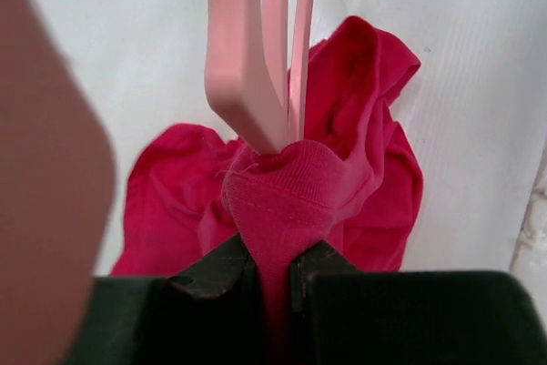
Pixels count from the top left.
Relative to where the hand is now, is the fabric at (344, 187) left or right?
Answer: Right
